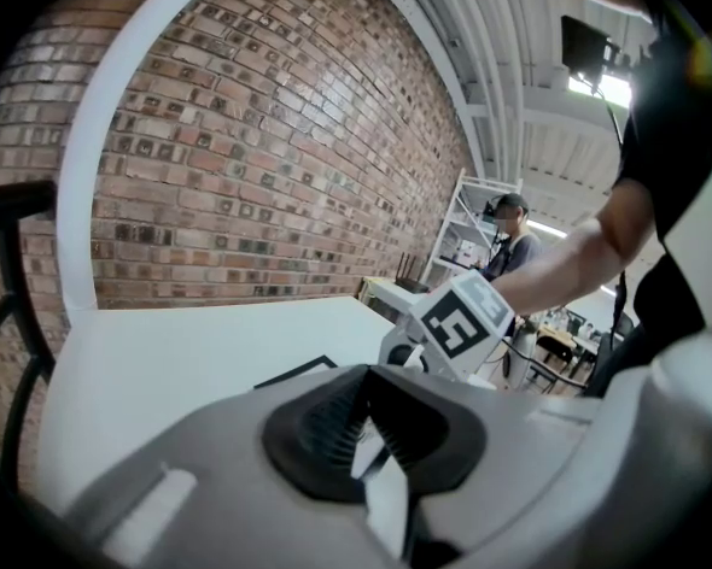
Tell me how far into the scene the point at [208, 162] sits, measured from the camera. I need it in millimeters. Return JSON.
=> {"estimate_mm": 386}
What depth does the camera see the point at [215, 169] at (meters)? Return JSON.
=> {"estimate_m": 0.411}
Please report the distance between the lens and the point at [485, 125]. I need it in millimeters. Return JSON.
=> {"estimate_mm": 1644}
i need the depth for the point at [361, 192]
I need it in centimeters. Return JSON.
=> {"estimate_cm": 87.8}
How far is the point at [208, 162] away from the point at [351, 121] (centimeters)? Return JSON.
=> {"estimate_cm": 62.4}
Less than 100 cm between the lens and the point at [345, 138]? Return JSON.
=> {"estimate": true}
